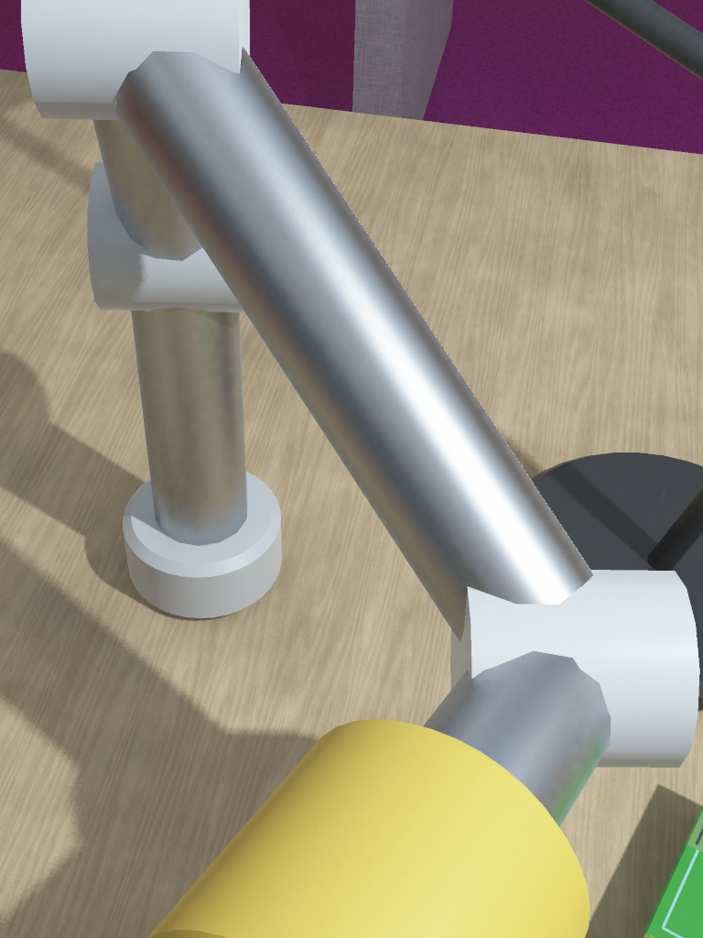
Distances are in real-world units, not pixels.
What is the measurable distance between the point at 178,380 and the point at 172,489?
6.0 centimetres

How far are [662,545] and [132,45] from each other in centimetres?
32.5

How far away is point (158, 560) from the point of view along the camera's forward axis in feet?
1.788

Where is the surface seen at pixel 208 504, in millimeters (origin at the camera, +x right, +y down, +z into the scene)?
(-59, 15, 534)

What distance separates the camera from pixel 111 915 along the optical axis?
1.533 feet

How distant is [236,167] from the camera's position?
34.0 cm

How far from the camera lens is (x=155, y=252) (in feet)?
1.436

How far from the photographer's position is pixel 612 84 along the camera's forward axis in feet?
8.860

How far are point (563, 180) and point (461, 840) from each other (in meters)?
0.640

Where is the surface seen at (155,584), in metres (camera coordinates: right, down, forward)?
(-0.084, 0.050, 0.554)

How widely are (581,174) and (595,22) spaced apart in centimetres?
226.0

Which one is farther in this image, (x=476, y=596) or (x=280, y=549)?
(x=280, y=549)

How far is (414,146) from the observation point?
85.6cm

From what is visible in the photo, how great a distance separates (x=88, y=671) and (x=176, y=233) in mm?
208

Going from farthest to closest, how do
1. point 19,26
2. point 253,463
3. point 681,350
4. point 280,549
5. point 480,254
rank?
point 19,26 → point 480,254 → point 681,350 → point 253,463 → point 280,549

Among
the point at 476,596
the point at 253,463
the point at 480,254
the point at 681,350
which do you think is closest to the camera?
the point at 476,596

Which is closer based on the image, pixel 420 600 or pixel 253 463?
pixel 420 600

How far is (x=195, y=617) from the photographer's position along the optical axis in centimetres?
56.1

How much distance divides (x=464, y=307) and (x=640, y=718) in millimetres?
436

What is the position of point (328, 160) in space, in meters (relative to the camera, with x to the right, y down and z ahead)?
(-0.015, -0.200, 0.840)

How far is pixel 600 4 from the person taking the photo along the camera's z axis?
443mm

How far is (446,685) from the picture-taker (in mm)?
544

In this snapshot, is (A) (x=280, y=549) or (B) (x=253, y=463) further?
(B) (x=253, y=463)
